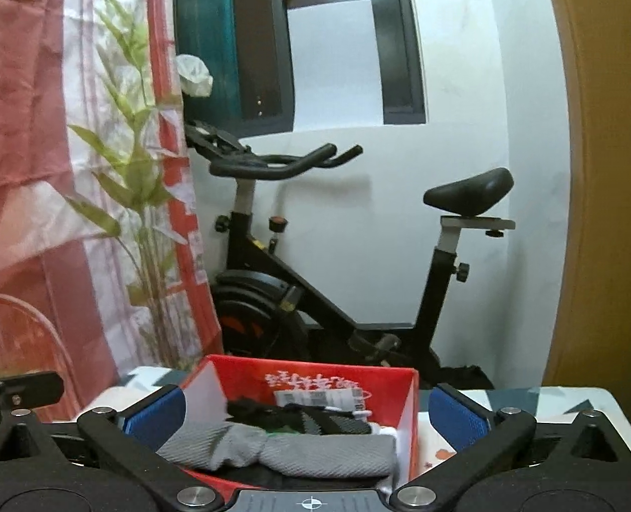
(1) Please report the distance between the lens and the surface at 141,351. [millimeters] Just the number.
Solution: 752
(2) checking depth order, the surface at 119,196 or the surface at 329,250 nearer the camera?
Solution: surface at 119,196
(3) Please tell me the depth of the surface at 29,480 as seen from the camera. [millimeters] Just the number.
Solution: 47
